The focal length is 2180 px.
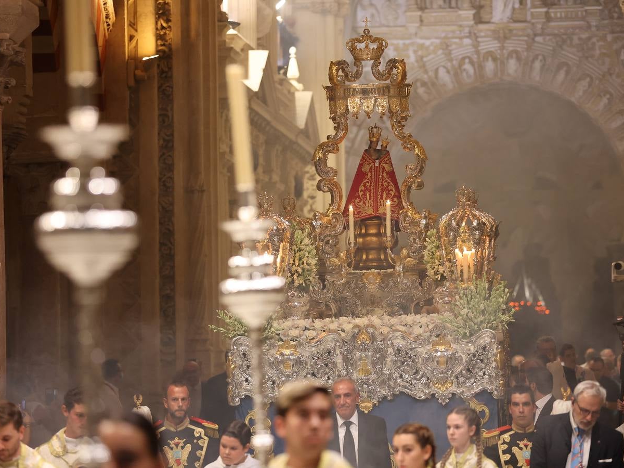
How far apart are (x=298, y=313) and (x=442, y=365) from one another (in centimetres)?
314

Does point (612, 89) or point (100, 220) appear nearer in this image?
point (100, 220)

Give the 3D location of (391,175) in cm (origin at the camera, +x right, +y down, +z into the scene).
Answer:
(82, -60, 2228)

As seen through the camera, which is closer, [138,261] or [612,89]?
[138,261]

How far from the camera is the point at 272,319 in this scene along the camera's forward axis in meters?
18.3

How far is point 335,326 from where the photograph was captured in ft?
60.2

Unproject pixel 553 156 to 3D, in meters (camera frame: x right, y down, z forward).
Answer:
(5.88, -1.88, 53.08)

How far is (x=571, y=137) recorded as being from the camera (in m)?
52.8

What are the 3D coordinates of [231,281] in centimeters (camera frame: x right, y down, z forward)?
(-17, 10, 465)

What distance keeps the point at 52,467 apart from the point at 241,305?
617 centimetres

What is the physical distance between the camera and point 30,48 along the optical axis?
63.1ft

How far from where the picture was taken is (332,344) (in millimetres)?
17531

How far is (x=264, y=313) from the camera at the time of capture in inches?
172

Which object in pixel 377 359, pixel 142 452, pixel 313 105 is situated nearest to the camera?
pixel 142 452

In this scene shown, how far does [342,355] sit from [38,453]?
6189 mm

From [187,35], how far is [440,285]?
24.1 feet

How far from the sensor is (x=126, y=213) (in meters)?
4.10

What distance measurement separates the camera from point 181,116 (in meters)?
26.8

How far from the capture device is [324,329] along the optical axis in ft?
59.9

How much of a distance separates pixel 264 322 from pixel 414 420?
154cm

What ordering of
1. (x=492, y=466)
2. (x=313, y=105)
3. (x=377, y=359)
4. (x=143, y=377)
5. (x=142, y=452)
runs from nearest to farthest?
(x=142, y=452), (x=492, y=466), (x=377, y=359), (x=143, y=377), (x=313, y=105)

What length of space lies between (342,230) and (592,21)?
30.6 metres

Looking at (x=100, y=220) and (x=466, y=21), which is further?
(x=466, y=21)
